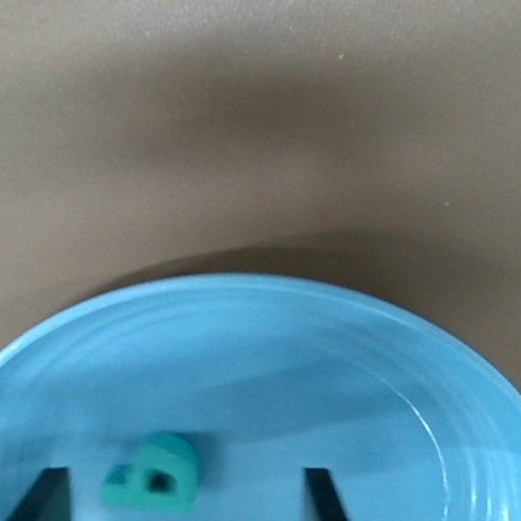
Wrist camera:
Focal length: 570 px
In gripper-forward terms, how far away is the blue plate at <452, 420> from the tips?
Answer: around 7 millimeters
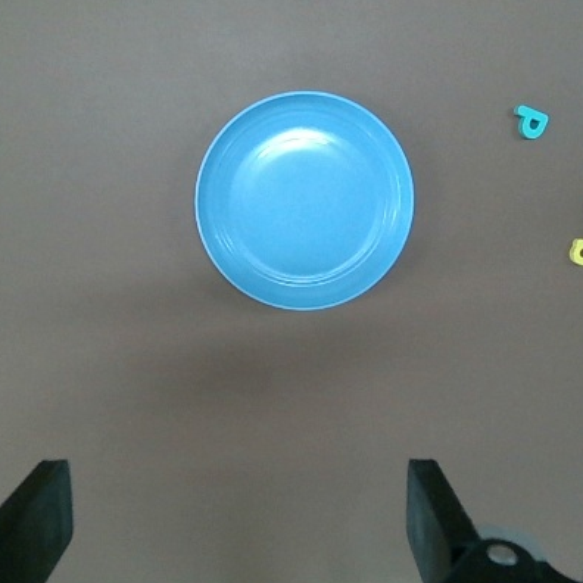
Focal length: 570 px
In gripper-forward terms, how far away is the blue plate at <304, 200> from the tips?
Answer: around 377 millimeters
